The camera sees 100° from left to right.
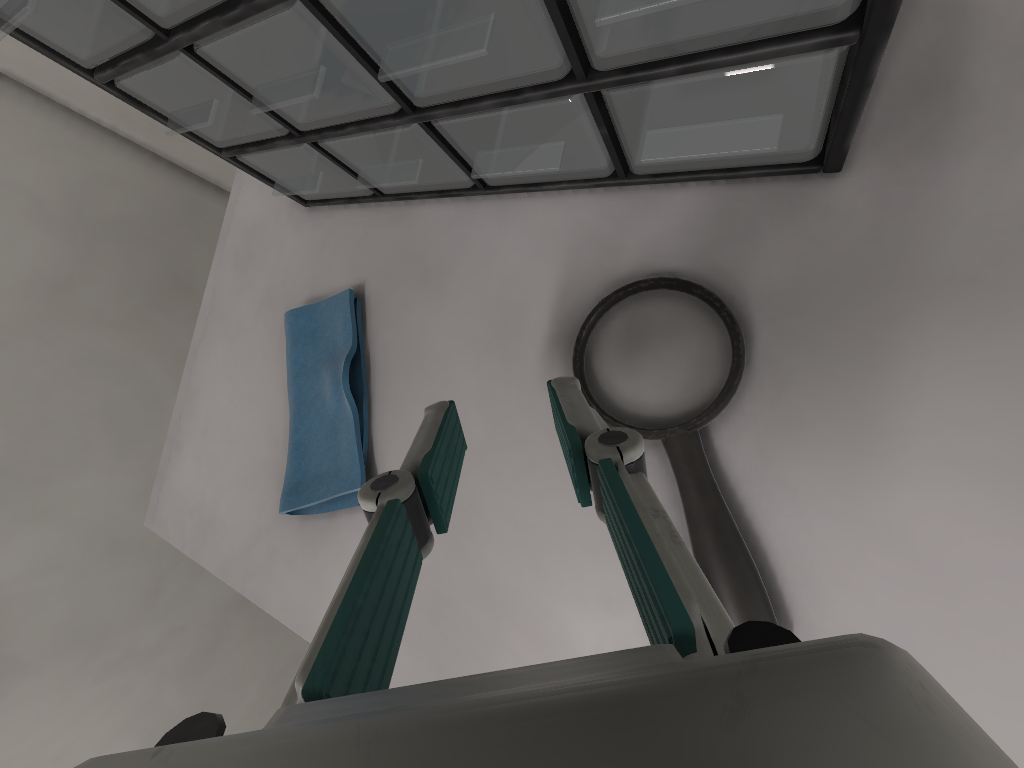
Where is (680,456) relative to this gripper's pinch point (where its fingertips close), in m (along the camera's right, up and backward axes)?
(0.082, -0.014, -0.030)

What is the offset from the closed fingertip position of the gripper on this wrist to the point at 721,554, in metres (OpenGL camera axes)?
(0.093, -0.054, -0.014)

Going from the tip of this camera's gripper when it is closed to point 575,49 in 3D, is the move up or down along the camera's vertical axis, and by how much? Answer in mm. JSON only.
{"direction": "up", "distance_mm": 151}

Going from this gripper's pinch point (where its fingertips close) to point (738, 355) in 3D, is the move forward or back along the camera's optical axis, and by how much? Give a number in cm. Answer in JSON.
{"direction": "forward", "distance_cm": 2.6}

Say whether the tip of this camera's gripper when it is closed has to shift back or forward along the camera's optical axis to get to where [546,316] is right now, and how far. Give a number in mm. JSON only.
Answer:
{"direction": "forward", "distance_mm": 90}

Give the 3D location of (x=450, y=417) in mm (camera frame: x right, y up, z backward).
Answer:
(-25, -14, -173)

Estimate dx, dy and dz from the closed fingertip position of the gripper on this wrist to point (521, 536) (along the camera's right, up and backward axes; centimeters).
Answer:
(0.8, -6.8, -7.6)

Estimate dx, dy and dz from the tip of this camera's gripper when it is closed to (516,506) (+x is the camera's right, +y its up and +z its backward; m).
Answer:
(0.005, -0.052, -0.080)

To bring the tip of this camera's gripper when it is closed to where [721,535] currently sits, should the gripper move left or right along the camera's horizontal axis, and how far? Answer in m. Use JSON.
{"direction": "right", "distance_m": 0.094}

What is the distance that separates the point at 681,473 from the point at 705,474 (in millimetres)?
10

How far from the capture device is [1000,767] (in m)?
0.033

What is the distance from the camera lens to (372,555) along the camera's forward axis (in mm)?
100

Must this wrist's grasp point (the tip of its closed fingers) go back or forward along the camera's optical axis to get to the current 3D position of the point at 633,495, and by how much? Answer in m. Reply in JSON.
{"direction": "back", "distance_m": 0.071}

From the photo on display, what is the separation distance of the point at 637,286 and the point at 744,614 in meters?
0.157

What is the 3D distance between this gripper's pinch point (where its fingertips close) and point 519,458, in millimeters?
88

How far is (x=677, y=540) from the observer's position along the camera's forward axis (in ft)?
0.306

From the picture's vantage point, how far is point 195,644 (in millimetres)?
1222

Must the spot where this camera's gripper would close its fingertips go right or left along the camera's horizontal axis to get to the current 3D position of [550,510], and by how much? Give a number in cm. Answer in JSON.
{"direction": "right", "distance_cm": 2.4}

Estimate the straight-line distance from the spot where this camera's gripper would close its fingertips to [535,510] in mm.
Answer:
93
